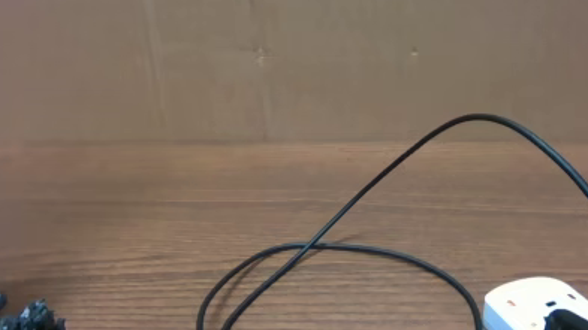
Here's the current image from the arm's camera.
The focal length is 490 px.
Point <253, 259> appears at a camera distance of 0.420 m.
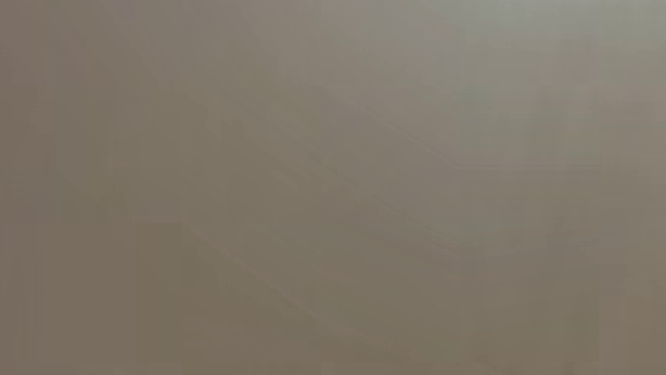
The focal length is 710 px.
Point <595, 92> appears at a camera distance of 0.623 m.
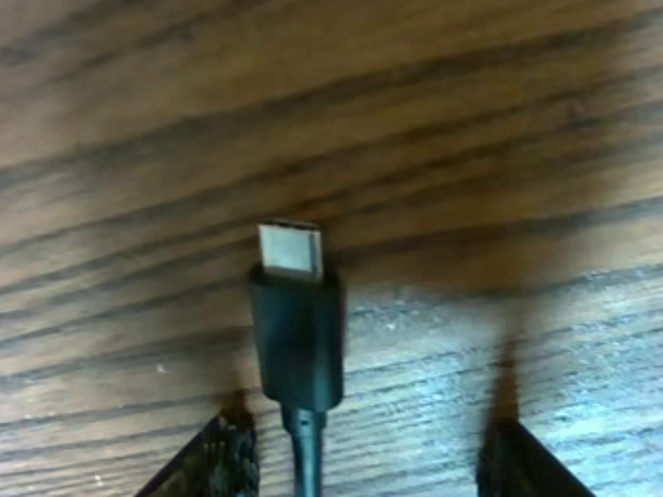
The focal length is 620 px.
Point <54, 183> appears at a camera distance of 0.084 m.
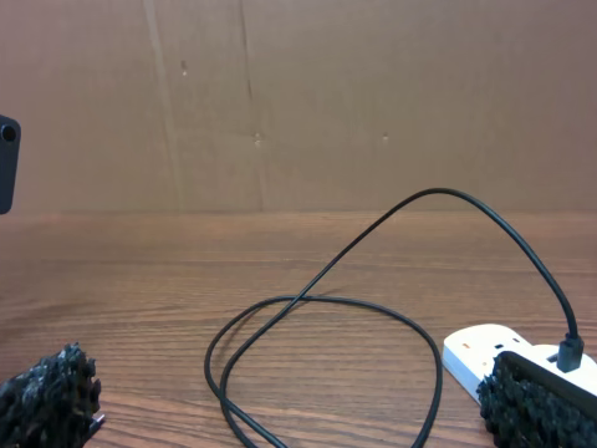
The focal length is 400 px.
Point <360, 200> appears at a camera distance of 0.621 m.
